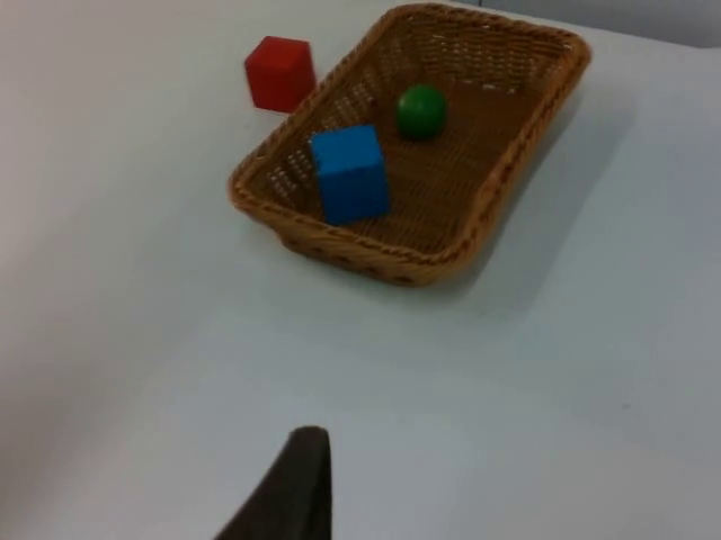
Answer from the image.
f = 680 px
The distance from the camera to the basket located at 339,251 is 471 millimeters.
The distance from the camera to the surface at 639,173 is 562 millimeters.
The distance from the camera to the surface at 371,186 is 507 millimeters.
The distance from the camera to the surface at 310,150 is 559 millimeters.
The distance from the camera to the surface at 207,497 is 413 millimeters.
The distance from the camera to the surface at 285,171 is 541 millimeters.
The camera's distance to the surface at 319,37 comes out to 746 millimeters.
In camera coordinates, the surface at 542,26 has a depth of 598 millimeters.
